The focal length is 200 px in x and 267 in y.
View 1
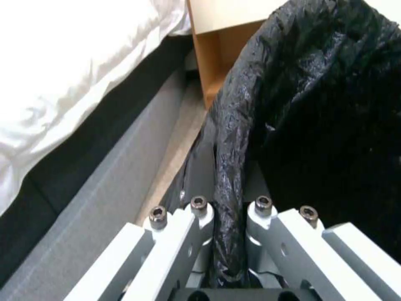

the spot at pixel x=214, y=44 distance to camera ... 1066 mm
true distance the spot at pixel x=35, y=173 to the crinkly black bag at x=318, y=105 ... 490 mm
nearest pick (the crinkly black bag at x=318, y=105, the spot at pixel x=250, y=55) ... the spot at pixel x=250, y=55
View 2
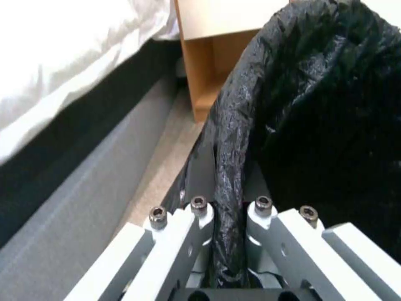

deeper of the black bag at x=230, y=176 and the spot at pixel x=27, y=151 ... the spot at pixel x=27, y=151
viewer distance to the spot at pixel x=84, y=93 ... 473 mm
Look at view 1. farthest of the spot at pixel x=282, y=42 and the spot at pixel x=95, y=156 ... the spot at pixel x=95, y=156
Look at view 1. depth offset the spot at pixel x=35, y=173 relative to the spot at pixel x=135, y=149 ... -265 mm
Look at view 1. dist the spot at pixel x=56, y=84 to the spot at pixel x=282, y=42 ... 432 mm
